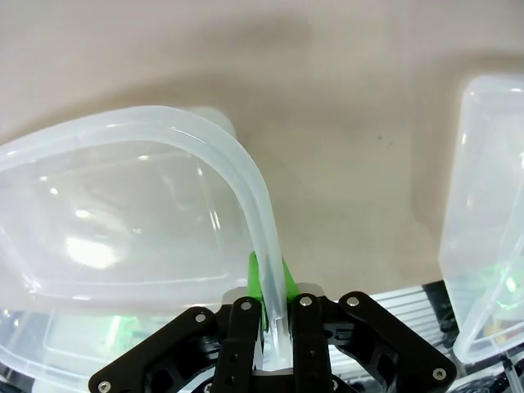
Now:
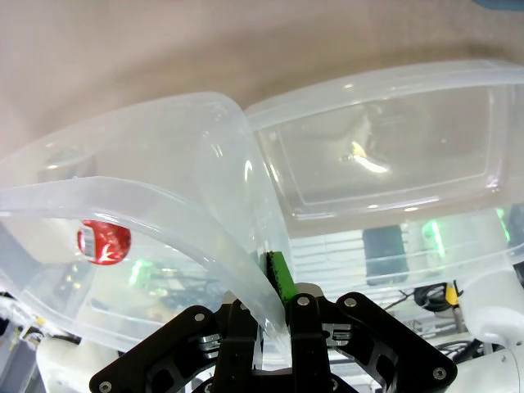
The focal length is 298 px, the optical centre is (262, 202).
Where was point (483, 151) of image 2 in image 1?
out of view
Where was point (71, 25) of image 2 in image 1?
out of view
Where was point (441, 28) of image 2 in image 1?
out of view
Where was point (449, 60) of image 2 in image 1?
out of view
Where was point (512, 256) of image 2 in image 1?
out of view
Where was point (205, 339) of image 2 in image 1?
on the gripper
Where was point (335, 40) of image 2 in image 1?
out of view
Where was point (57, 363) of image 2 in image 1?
out of view
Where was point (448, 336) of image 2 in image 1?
[471, 375]
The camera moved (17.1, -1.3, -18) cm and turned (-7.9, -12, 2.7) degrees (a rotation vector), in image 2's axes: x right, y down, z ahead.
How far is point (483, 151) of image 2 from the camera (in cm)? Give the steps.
Same point in image 1: out of view, so can't triangulate
Depth by eye ≈ 26.4 cm
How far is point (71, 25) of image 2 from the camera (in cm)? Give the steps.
Same point in image 1: out of view, so can't triangulate
Depth by eye ≈ 23.5 cm
